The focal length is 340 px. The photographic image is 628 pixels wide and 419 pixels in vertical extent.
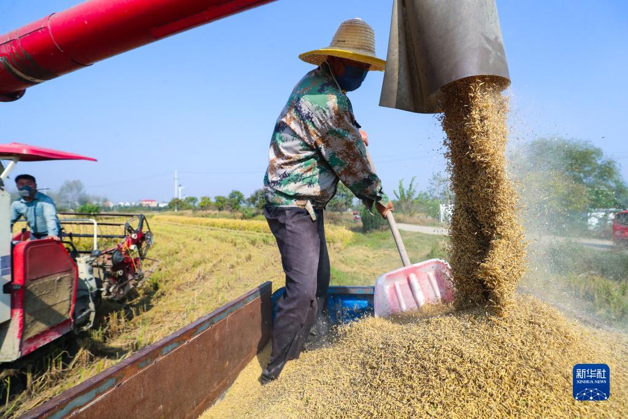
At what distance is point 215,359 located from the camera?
183 centimetres

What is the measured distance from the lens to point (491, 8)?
1.52 m

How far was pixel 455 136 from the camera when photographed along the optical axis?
64.1 inches

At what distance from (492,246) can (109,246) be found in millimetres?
8851

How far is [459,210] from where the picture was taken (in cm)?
174

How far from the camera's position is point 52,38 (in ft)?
3.72

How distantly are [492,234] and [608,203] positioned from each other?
14.9 feet

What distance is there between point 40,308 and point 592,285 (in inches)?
206

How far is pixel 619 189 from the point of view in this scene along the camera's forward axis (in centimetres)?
469

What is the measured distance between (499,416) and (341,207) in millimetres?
17668

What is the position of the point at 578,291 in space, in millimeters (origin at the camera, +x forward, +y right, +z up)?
(3471, 2672, -826)

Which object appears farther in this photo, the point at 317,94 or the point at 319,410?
the point at 317,94

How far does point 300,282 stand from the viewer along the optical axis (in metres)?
2.11

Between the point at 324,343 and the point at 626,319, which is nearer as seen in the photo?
the point at 324,343

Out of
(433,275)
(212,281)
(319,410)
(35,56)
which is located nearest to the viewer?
(35,56)

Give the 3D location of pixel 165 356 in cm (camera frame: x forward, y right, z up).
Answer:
(143, -62, -61)

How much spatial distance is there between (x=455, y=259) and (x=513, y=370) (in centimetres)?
60

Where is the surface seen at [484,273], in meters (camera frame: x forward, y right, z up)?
(1.59, 0.79, -0.30)

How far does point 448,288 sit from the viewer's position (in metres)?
2.01

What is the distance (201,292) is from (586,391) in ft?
16.9

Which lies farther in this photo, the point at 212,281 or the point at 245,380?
the point at 212,281

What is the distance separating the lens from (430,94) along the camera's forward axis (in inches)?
64.0

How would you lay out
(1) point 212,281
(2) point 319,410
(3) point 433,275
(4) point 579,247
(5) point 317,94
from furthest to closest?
(1) point 212,281 > (4) point 579,247 > (3) point 433,275 > (5) point 317,94 > (2) point 319,410
